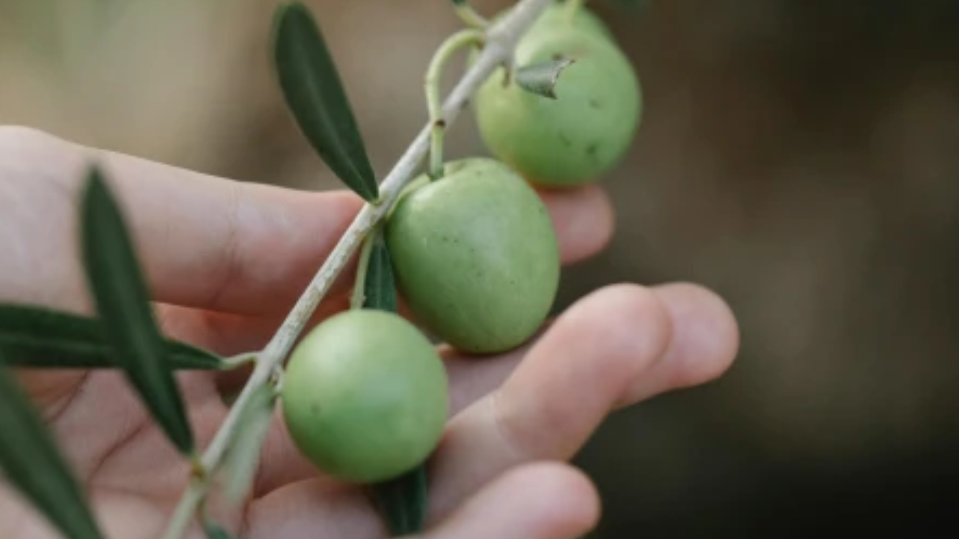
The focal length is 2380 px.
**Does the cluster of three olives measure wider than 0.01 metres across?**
yes

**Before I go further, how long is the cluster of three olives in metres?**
0.063

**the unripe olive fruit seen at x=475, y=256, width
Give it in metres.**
0.020

